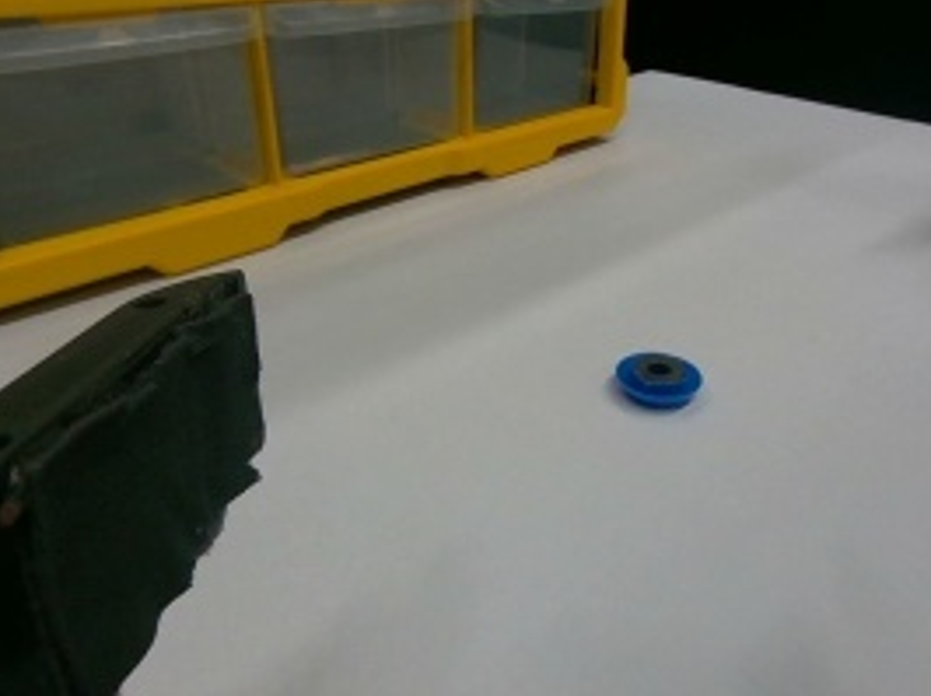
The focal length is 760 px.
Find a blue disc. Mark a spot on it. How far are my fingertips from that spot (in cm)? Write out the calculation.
Where the fingertips would meet: pixel (629, 319), depth ≈ 11.2 cm
Blue disc: pixel (659, 379), depth ≈ 25.4 cm
Forward = object depth − fingertip depth = 25.4 − 11.2 = 14.2 cm
Right of the fingertips ≈ 2.4 cm
Down from the fingertips ≈ 2.8 cm
Straight-line distance = √(forward² + right² + down²) = √(14.2² + 2.4² + 2.8²) = 14.7 cm
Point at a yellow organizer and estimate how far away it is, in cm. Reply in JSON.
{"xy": [166, 54], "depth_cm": 30.1}
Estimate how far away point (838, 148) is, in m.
0.542
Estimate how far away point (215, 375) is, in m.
0.084
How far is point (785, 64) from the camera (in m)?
0.710
